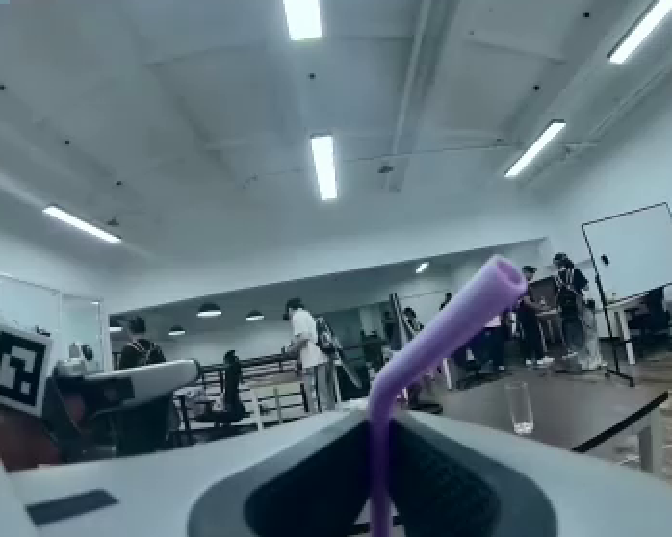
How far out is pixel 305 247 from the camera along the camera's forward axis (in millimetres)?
4964

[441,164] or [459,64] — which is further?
[441,164]

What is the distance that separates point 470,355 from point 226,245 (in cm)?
429.2

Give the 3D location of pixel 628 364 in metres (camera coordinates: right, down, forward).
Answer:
(3.333, 1.131, 2.235)

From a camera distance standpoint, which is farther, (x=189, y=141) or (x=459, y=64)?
(x=189, y=141)

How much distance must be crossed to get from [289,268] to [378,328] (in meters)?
1.95

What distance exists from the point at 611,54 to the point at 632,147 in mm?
1950

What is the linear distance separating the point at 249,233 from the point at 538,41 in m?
4.87

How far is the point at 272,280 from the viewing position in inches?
192.32

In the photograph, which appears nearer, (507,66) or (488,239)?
(507,66)

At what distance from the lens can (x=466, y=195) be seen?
498.7cm

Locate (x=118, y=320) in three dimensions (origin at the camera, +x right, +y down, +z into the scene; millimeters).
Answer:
(-4456, 1010, 5356)

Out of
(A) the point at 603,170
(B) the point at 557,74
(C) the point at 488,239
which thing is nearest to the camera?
(B) the point at 557,74

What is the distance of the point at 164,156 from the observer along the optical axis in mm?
3620

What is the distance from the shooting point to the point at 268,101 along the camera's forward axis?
304.7cm

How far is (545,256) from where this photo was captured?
4.59 meters

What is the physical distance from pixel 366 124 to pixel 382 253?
2159 millimetres

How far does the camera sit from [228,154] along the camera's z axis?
381.4 centimetres

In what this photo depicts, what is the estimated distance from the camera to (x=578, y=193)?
372.9 cm

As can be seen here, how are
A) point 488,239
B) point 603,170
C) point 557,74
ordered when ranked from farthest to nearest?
point 488,239
point 603,170
point 557,74

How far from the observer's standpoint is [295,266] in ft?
16.12

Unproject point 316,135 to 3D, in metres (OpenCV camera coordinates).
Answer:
(-0.195, -1.184, 2.502)

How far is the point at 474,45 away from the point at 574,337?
11.664ft
